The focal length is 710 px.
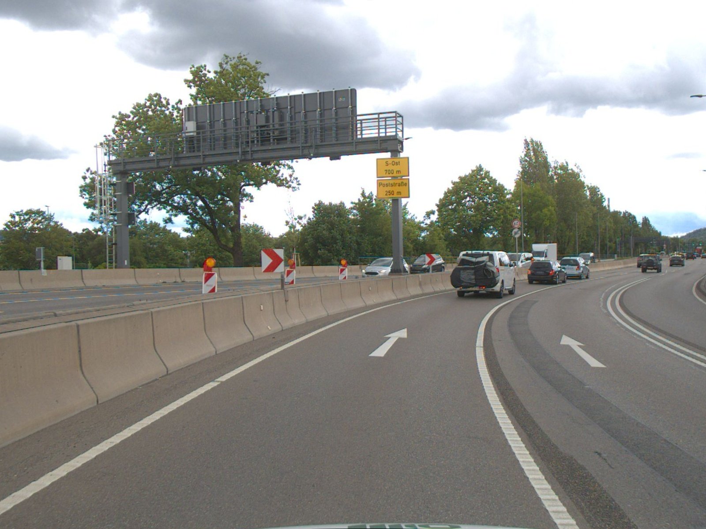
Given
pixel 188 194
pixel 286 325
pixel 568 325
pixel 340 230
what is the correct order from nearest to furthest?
pixel 286 325 → pixel 568 325 → pixel 188 194 → pixel 340 230

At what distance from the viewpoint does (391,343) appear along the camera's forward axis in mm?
13424

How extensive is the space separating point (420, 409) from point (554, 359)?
5.14 meters

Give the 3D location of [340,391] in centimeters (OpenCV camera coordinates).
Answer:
(-15, 145, 854)

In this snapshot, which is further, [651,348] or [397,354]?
[651,348]

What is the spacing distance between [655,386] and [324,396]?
4537 millimetres

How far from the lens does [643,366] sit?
11125 millimetres

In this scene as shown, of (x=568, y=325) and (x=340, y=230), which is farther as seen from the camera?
(x=340, y=230)

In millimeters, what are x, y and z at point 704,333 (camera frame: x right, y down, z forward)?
(8339, 1561, 16744)

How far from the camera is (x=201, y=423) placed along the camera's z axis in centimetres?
673

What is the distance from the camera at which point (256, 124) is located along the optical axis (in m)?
33.2

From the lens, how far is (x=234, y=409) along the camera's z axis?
7391mm

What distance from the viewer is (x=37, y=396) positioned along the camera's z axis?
6406 mm

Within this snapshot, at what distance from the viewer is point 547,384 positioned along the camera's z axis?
9.31 metres

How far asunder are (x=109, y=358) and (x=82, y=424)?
1.39 meters

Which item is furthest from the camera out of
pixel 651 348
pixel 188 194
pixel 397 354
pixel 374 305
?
pixel 188 194

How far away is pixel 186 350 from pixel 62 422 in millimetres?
3699

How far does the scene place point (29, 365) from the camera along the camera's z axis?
6346mm

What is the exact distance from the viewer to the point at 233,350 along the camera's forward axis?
38.8 ft

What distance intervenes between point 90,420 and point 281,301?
912 centimetres

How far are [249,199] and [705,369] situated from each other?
4683 centimetres

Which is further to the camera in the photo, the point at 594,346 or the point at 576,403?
the point at 594,346

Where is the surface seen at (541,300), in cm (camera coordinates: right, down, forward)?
(733, 136, 2764)
